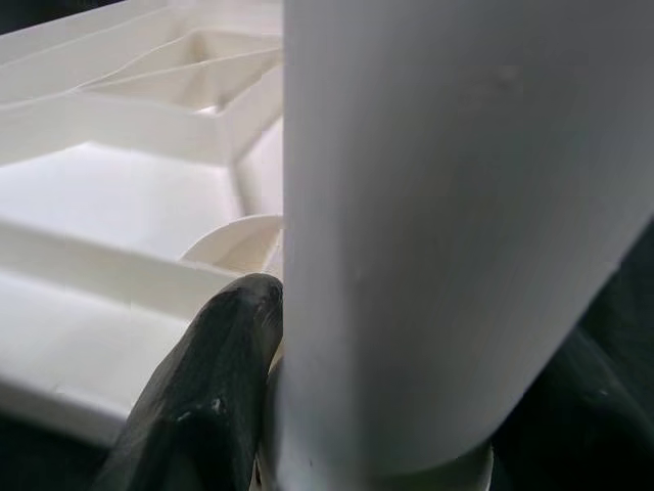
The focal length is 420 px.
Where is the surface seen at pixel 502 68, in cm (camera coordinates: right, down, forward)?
(1.8, -1.7, 4.1)

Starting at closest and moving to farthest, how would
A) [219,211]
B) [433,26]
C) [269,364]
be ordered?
[433,26]
[269,364]
[219,211]

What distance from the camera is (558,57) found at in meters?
0.04

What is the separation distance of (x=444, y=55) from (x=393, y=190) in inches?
0.59

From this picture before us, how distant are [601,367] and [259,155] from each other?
20.2 centimetres

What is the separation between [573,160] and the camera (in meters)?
0.05

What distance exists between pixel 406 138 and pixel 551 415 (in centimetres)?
4.4

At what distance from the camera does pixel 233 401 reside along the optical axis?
56 millimetres

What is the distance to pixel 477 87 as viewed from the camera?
4.2 centimetres

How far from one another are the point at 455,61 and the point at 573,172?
0.02m

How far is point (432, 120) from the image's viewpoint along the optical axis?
0.04m

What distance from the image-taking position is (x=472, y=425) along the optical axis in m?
0.06

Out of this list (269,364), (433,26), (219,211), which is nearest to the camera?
(433,26)

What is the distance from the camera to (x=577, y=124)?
44mm

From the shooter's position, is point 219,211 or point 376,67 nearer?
point 376,67

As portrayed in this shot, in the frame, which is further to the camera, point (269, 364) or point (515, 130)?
point (269, 364)

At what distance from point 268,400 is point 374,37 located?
0.184ft

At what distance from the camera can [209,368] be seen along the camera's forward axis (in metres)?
0.06

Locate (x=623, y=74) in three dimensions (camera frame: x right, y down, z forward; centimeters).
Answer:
(3.1, -1.7, 4.2)

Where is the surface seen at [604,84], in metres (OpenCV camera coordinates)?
(0.029, -0.016, 0.043)

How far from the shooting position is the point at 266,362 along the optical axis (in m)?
0.07
